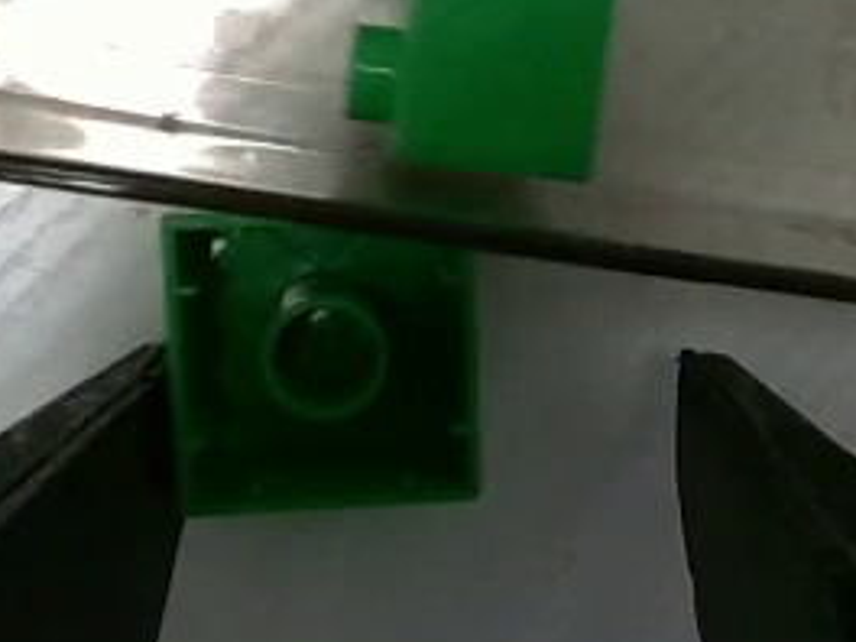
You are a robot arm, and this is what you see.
(1) Could a parallel gripper set to 60 mm close around the green brick near (322, 345)?
Solution: yep
